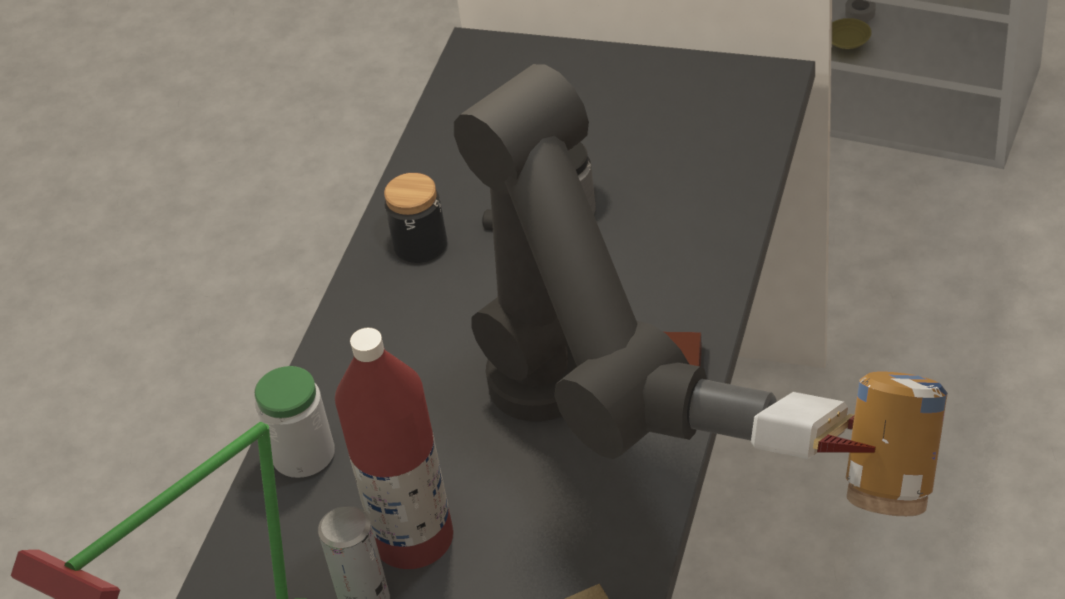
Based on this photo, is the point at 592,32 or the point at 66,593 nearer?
the point at 66,593

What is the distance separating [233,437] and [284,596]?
1.222m

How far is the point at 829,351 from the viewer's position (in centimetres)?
305.7

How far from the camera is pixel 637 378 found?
5.746 feet

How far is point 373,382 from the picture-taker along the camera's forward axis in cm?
182.6

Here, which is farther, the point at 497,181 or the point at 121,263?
the point at 121,263

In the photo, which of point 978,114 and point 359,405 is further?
point 978,114

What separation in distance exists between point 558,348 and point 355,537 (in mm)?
344

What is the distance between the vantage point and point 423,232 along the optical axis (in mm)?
2289

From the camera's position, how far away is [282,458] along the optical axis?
6.835ft

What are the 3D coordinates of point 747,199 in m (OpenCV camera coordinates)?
(0.268, -0.125, 2.352)

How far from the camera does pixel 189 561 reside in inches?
113.70

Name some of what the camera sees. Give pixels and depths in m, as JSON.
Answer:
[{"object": "jar", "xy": [899, 442], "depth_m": 1.658}, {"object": "can", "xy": [352, 554], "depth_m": 1.879}]

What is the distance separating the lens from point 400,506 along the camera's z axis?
1929 millimetres

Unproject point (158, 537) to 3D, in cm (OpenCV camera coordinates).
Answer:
(-58.0, 36.9, 292.7)

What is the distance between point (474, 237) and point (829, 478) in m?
0.818

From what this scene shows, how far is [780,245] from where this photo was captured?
2.865 m

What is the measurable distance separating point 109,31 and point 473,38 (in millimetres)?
1473
